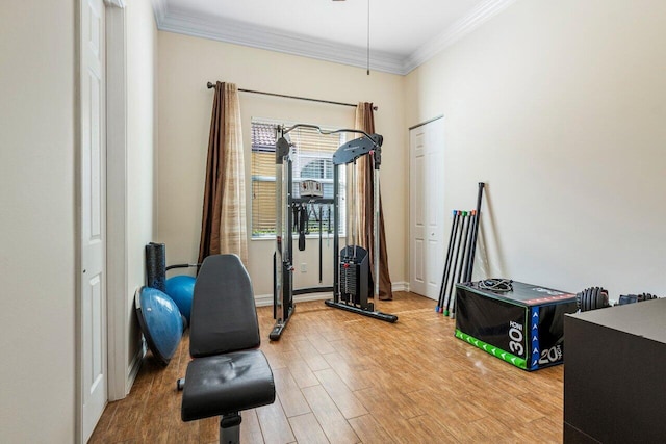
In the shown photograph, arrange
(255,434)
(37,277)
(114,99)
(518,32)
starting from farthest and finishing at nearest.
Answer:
(518,32)
(114,99)
(255,434)
(37,277)

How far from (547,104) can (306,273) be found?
10.4 ft

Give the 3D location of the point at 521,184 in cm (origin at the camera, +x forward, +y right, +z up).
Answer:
(313, 176, 35)

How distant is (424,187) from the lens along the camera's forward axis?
14.9ft

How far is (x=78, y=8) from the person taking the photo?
144cm

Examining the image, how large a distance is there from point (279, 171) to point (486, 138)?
217cm

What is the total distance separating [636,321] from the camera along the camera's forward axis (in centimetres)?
107

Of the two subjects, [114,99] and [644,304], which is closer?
[644,304]

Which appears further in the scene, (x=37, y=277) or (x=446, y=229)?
(x=446, y=229)

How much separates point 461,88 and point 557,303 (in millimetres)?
2518

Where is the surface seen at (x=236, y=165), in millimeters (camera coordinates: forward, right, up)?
(3842, -1097, 641)

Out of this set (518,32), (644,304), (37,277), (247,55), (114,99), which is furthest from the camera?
(247,55)

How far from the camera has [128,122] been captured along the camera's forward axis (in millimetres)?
2193

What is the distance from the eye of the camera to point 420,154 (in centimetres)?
458

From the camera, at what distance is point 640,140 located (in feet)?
7.50

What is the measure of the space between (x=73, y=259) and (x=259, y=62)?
3.39 meters

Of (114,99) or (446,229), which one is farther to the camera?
(446,229)

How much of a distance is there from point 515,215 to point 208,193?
3184mm

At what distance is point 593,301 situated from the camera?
2191mm

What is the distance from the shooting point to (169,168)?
374cm

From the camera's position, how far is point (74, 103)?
144cm

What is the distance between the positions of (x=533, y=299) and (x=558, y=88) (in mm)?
1748

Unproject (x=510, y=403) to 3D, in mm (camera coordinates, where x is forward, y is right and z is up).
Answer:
(1991, 1048, -1076)
